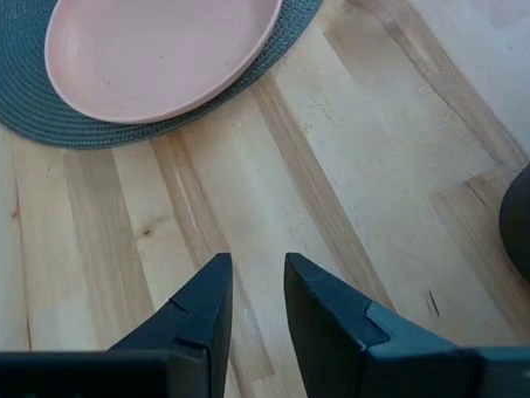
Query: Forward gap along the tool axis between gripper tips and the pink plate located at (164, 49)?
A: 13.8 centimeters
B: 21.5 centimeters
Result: B
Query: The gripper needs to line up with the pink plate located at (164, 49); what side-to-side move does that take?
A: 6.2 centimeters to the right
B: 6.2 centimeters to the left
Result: B
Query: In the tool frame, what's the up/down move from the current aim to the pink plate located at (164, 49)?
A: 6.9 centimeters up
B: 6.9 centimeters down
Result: A
